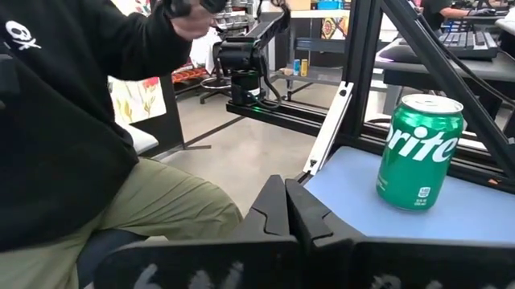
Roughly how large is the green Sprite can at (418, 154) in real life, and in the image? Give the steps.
True size ≈ 12.9 cm
Opposite edges: (405, 209), (434, 95)
Apparent size = √((434 - 405)² + (209 - 95)²) = 118 px
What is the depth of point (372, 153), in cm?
41.0
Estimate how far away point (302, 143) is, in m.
2.121
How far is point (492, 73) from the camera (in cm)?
60.7
